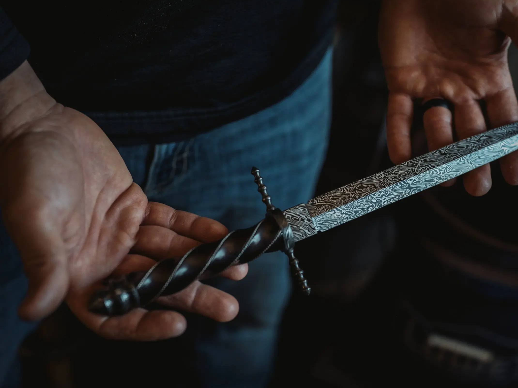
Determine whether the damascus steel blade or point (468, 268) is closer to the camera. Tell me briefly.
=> Going with the damascus steel blade.
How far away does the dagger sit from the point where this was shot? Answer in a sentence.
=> Its depth is about 0.374 m.
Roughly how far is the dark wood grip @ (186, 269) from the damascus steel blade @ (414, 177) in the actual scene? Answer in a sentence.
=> It comes to 0.168 m.
